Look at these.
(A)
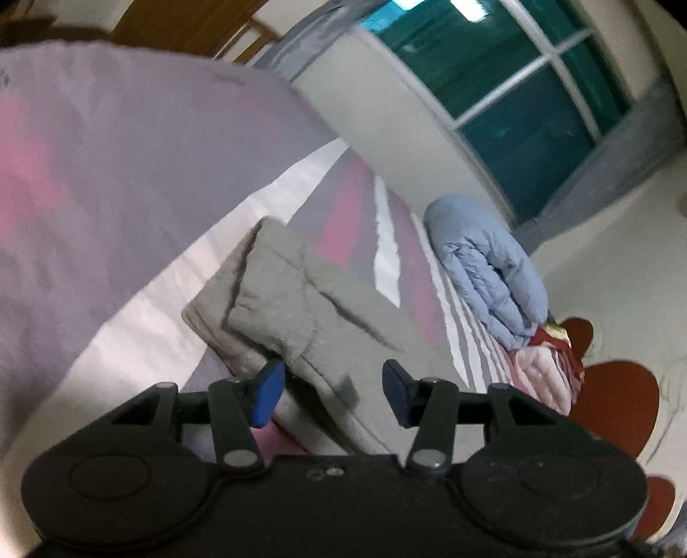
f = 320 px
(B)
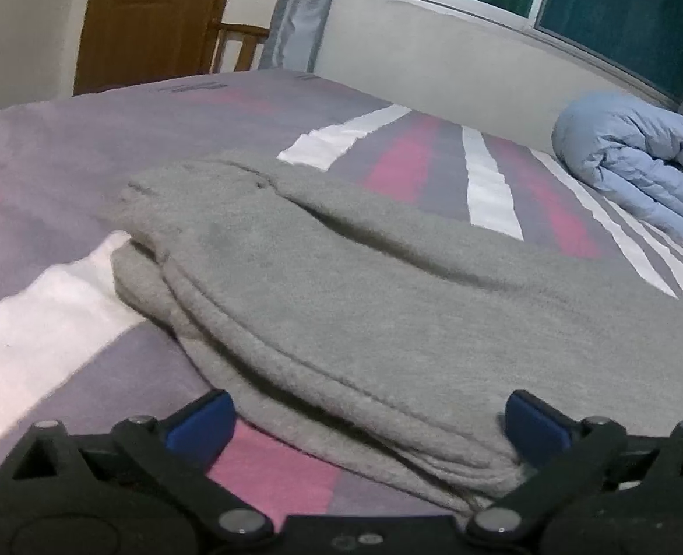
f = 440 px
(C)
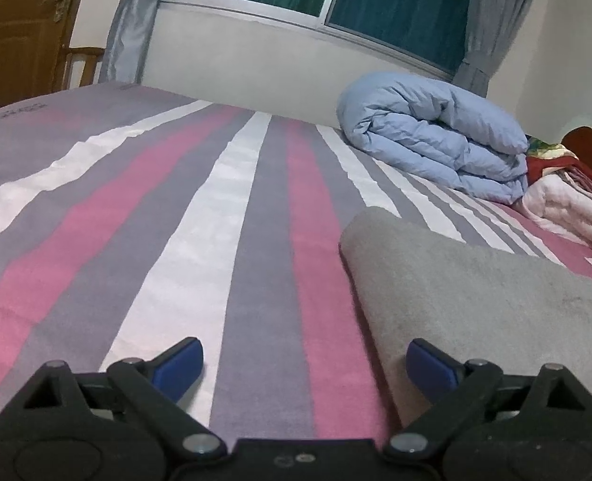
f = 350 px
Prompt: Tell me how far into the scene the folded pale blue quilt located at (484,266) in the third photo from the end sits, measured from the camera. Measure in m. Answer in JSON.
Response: {"value_m": 0.92}

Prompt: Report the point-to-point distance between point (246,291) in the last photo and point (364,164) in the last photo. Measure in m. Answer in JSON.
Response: {"value_m": 0.54}

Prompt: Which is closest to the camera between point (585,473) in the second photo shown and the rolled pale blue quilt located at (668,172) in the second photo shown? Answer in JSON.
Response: {"value": "point (585,473) in the second photo shown"}

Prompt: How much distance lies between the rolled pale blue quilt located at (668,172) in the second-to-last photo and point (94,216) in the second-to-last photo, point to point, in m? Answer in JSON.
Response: {"value_m": 0.99}

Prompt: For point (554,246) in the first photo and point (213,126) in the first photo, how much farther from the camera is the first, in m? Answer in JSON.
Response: {"value_m": 1.43}

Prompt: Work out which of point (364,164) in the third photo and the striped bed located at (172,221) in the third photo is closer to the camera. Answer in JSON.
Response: {"value": "striped bed located at (172,221) in the third photo"}

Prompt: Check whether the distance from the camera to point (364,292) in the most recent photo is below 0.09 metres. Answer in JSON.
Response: {"value": false}

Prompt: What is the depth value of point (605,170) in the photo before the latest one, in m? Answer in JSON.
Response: {"value_m": 0.75}

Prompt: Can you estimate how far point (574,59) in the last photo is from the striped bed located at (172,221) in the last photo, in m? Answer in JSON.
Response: {"value_m": 2.02}

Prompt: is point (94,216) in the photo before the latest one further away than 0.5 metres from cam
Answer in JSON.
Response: {"value": false}

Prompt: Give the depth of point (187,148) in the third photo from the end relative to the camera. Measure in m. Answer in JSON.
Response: {"value_m": 0.28}

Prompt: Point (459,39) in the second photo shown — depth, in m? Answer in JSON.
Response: {"value_m": 1.45}

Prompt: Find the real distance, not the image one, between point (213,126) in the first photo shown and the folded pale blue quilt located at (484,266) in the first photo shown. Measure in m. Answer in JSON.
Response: {"value_m": 0.86}

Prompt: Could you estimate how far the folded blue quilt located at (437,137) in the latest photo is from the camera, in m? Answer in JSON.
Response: {"value_m": 0.81}

